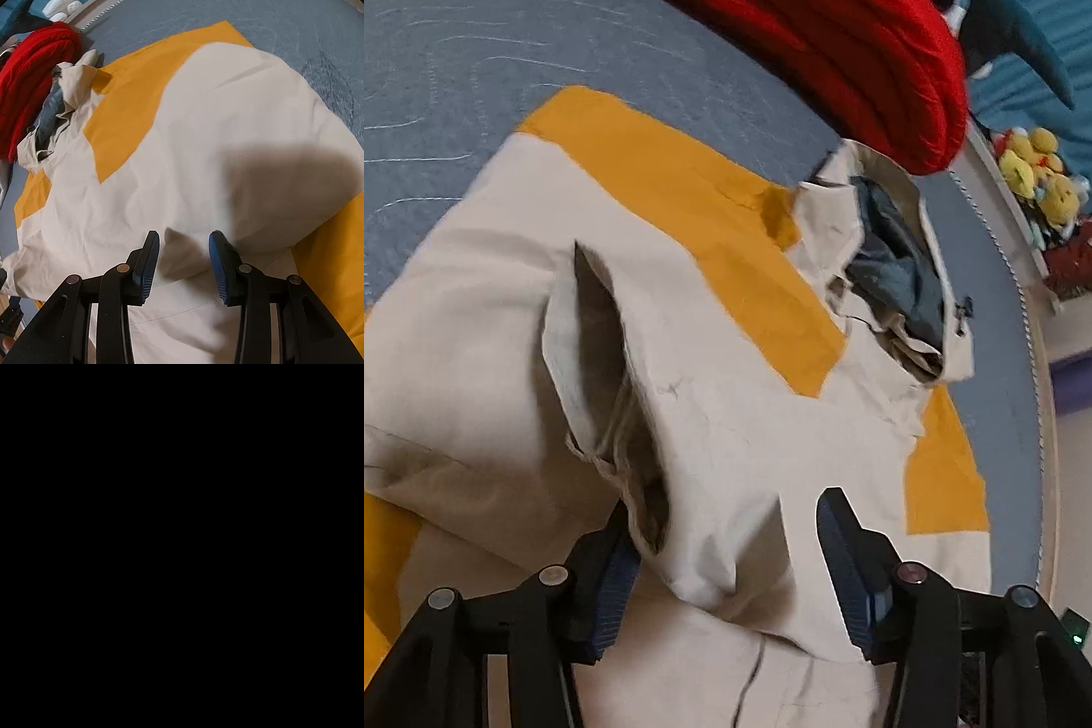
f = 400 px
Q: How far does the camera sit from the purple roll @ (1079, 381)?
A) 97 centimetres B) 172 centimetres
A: A
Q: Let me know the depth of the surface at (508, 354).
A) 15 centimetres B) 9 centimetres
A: A
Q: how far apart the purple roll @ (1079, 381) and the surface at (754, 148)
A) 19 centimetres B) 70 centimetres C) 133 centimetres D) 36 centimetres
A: C
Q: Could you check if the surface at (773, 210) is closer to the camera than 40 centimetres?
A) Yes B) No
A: A
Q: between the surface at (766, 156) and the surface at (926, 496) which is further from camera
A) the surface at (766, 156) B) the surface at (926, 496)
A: A
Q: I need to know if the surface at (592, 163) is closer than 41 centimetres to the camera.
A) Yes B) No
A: A
